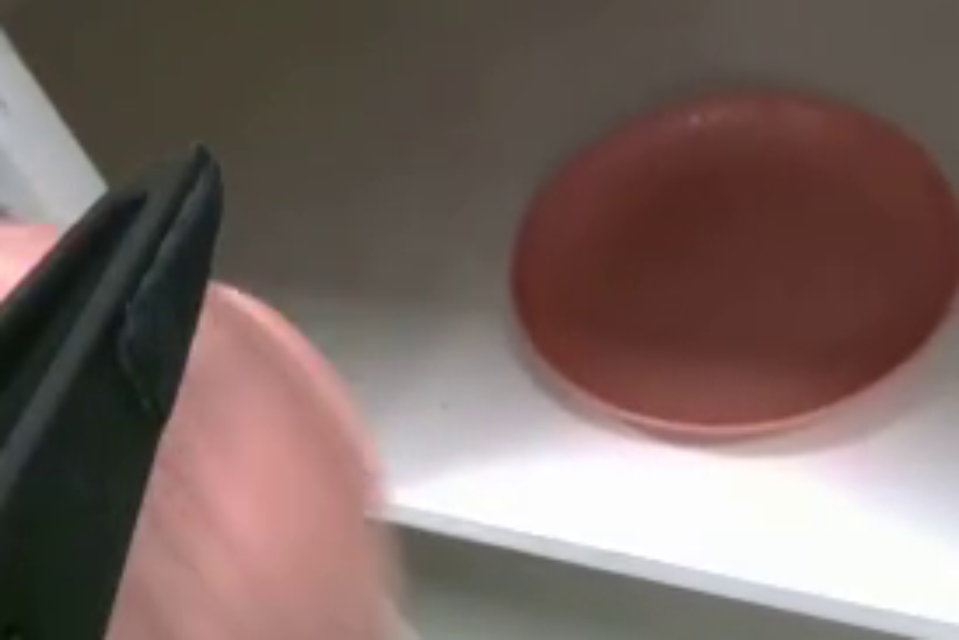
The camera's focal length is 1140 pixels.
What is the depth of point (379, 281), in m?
0.436
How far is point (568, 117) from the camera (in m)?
0.471
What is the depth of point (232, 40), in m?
0.561
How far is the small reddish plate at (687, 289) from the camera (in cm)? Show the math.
Physical span ≈ 15.0 cm
Edges: (554, 368), (925, 150)
Span in pixels = √((925 − 554)² + (368 − 150)²) = 430 px
Distance = focal length × physical span ÷ span in pixels = 1140 × 15.0 ÷ 430 = 39.8 cm
